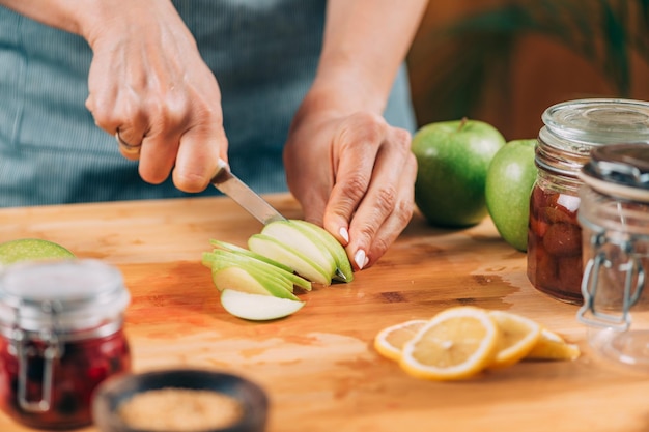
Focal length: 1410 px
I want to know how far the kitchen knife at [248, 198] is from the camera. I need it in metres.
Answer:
Around 0.966m.
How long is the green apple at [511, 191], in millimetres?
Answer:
Around 71mm.
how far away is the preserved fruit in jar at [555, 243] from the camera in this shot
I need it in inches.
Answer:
Around 34.8in.
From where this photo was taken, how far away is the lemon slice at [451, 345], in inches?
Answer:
Around 31.1in.
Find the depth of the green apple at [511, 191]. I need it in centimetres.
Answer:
Around 95.7cm.
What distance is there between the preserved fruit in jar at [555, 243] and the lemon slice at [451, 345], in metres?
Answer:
Around 0.131m.
